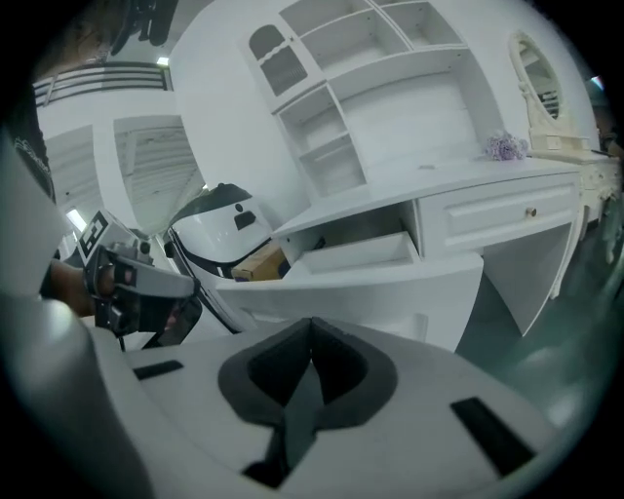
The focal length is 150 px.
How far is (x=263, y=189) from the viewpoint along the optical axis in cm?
107.7

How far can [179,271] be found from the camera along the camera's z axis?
81.5cm

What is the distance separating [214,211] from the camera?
650mm

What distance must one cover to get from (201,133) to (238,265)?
58.28 inches

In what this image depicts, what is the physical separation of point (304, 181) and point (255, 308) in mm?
635

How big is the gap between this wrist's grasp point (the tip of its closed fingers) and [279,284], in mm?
71

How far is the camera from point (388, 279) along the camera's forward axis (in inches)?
4.36

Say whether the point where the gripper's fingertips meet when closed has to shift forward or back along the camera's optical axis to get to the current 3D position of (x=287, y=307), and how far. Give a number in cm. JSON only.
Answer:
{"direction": "forward", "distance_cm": 7.4}

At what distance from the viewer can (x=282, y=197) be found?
1052 mm

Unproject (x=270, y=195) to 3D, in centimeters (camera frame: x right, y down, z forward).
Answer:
(-31.6, -40.2, 108.0)

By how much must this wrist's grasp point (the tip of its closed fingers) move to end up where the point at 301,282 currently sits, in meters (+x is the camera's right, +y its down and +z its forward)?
(-0.004, -0.015, 0.050)

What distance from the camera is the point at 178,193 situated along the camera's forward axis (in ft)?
10.910

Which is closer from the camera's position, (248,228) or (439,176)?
(439,176)

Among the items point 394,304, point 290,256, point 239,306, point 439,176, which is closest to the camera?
point 394,304

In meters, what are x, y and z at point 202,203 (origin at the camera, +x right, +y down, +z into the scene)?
(-0.554, -0.224, 0.630)

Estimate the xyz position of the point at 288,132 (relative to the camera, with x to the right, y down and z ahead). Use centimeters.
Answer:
(-11.2, -55.2, 59.4)

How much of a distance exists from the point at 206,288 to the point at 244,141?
107.5cm

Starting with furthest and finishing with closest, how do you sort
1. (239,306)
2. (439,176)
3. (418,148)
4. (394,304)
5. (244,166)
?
1. (244,166)
2. (418,148)
3. (439,176)
4. (239,306)
5. (394,304)

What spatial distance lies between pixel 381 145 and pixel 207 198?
0.961 m

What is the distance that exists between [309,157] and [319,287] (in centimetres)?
75.1

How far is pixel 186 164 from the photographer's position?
231.0 cm

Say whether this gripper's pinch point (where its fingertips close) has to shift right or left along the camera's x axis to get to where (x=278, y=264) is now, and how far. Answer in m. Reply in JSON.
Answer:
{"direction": "left", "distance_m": 0.122}

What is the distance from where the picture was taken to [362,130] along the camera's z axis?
0.649 metres

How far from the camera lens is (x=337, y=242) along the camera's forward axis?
806mm

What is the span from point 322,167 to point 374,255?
0.673 m

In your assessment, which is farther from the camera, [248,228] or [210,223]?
[248,228]
